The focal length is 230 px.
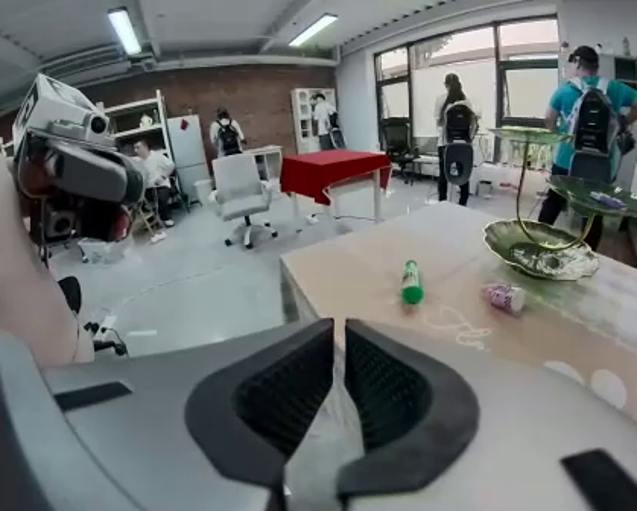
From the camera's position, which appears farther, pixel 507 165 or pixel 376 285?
pixel 507 165

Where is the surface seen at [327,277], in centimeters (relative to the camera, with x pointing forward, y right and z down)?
(46.1, 1.8, 4.4)

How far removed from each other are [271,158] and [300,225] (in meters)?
2.572

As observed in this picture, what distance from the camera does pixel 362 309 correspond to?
0.375 metres

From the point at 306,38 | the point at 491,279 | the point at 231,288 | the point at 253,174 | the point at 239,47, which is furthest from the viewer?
the point at 239,47

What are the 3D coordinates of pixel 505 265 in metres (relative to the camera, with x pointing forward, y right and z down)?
(0.389, 0.378, 0.035)

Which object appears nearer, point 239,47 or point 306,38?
point 306,38

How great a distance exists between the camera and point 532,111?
1974 millimetres

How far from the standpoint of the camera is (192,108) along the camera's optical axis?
11.588 feet

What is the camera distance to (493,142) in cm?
260.9

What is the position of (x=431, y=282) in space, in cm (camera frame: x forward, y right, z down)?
(40.0, 20.5, 5.4)

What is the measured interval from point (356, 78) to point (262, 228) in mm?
4102

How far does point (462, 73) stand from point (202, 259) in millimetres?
4452

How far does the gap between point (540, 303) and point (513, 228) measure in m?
0.222

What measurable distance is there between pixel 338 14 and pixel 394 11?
3.033 feet

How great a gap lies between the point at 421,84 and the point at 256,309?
174.17 inches

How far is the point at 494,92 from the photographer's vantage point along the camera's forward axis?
223.7cm

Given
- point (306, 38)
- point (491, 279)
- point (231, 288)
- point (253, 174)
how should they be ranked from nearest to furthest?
1. point (491, 279)
2. point (231, 288)
3. point (253, 174)
4. point (306, 38)

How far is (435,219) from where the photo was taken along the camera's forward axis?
2.020 feet

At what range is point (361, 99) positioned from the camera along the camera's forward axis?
4.230m

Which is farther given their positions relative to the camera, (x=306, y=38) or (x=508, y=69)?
(x=306, y=38)

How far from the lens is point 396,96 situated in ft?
12.361

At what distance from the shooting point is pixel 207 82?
3433mm
